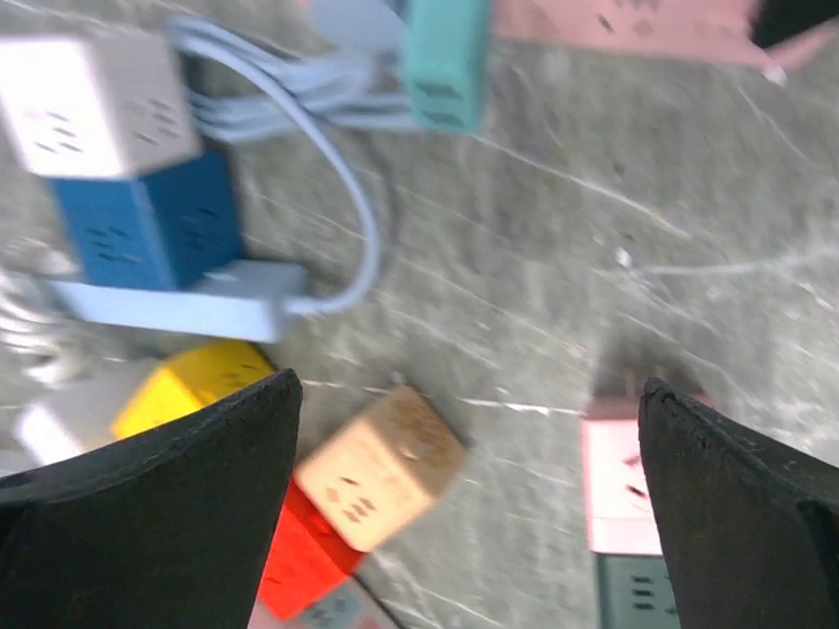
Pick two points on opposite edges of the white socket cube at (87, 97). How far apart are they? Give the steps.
Real span ~ 5.8 cm
Opposite edges: (85, 37), (90, 177)
Apparent span = sqrt((90 - 85)**2 + (177 - 37)**2) = 140 px
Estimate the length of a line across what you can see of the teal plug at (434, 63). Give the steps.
Real span ~ 2.7 cm
Opposite edges: (403, 61), (485, 67)
Apparent span = sqrt((485 - 403)**2 + (67 - 61)**2) = 82 px
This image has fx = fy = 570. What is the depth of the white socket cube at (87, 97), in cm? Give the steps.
Depth = focal length * real span / apparent span = 570 * 5.8 / 140 = 23.6 cm
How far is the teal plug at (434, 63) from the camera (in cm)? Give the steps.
Depth = focal length * real span / apparent span = 570 * 2.7 / 82 = 18.8 cm
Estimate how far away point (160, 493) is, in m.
0.085
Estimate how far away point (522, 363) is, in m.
0.308
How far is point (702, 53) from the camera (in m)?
0.217
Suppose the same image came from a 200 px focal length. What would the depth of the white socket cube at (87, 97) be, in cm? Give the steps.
Depth = focal length * real span / apparent span = 200 * 5.8 / 140 = 8.3 cm
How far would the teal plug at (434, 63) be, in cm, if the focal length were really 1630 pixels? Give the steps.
Depth = focal length * real span / apparent span = 1630 * 2.7 / 82 = 53.7 cm
